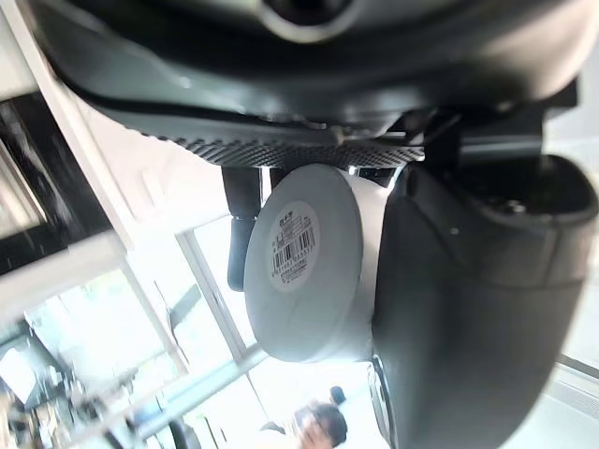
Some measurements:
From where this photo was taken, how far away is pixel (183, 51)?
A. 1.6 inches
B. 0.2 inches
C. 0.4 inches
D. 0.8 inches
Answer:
A
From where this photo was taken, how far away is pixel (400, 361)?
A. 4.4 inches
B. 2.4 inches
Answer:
B
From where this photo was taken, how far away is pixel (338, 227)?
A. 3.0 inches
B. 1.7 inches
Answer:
A
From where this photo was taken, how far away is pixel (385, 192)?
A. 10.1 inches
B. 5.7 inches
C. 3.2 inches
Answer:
C
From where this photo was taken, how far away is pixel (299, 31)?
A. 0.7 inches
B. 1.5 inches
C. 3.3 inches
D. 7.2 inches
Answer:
B
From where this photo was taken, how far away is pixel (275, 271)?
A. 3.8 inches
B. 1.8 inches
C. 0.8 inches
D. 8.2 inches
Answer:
A
